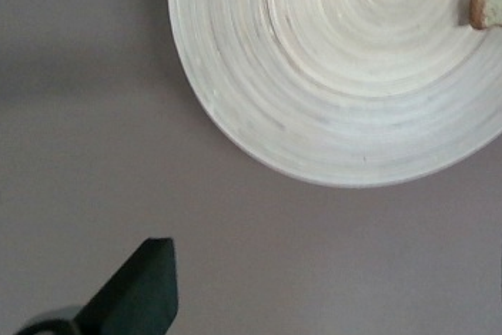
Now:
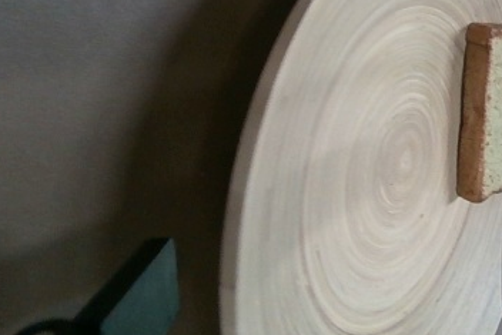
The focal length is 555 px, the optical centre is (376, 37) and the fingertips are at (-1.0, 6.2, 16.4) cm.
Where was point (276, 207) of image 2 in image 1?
out of view
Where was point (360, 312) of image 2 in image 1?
[334, 74]
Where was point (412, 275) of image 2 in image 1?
[402, 69]
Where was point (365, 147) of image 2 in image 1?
out of view
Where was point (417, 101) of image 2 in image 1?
out of view
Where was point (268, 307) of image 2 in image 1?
[220, 29]
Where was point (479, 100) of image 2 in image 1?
out of view
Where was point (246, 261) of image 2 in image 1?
out of view
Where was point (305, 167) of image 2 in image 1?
out of view
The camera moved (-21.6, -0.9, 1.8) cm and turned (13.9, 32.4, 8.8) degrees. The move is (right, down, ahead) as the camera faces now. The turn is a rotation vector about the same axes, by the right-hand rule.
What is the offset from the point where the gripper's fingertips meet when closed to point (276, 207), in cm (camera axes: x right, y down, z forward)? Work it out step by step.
Match in image 1: out of view, so can't triangulate
Depth ≈ 21.4 cm
Right of the camera = (x − centre x) × depth ÷ focal length = (276 − 376) × 21.4 ÷ 555 = -3.9 cm
Down from the camera = (y − centre y) × depth ÷ focal length = (207 − 37) × 21.4 ÷ 555 = 6.6 cm
From the fingertips = (right, down, depth) − fingertips = (-3.9, 6.6, 21.4) − (-1.0, 6.2, 16.4) = (-2.9, 0.4, 5.0) cm
Would closing now pinch that exact spot? no
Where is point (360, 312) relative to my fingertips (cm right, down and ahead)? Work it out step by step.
Match in image 1: (334, 74)
Lens distortion: small
Without the rotation = (334, 74) rotated by (-13.9, -32.4, -8.8) degrees = (-31, 283)
Disparity in x = -31 − 360 = -391 px
Pixels from centre = -31 − 376 = -407 px
Depth = (focal length × move right − pixels from centre × move ahead) ÷ disparity = (555 × (-21.6) − (-407) × 1.8) ÷ (-391) = (-11988 − (-732.6)) ÷ (-391) = -11255.4 ÷ (-391) = 28.8 cm
Right of the camera ≈ -0.9 cm
Down from the camera ≈ 14.4 cm
From the fingertips = (right, down, depth) − fingertips = (-0.9, 14.4, 28.8) − (-1.0, 6.2, 16.4) = (0.1, 8.2, 12.4) cm
Would closing now pinch that exact spot? no
